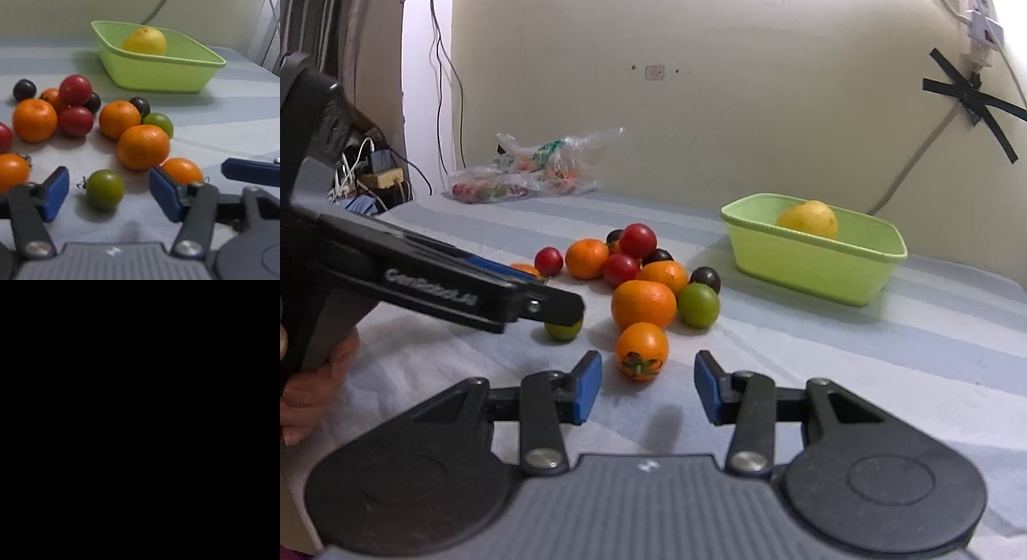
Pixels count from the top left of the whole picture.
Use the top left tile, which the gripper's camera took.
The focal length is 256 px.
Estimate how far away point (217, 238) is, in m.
0.159
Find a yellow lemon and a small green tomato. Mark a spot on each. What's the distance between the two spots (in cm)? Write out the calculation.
Yellow lemon: pixel (144, 41), depth: about 33.9 cm
Small green tomato: pixel (105, 189), depth: about 15.8 cm
Difference in the image plane: about 15.5 cm
Depth difference = 33.9 - 15.8 = 18.1 cm
Distance = sqrt(difference in the image plane^2 + depth difference^2) = sqrt(15.5^2 + 18.1^2) = 23.8 cm
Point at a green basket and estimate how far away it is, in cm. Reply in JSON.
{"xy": [176, 76], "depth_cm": 30.9}
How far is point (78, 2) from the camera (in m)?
0.457
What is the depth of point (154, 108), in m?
0.294
